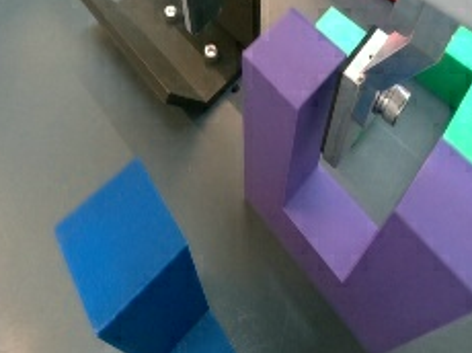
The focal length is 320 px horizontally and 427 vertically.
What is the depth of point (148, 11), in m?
0.277
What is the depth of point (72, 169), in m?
0.222
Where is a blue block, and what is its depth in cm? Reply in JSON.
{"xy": [130, 265], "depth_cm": 9.3}
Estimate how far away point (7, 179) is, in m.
0.220
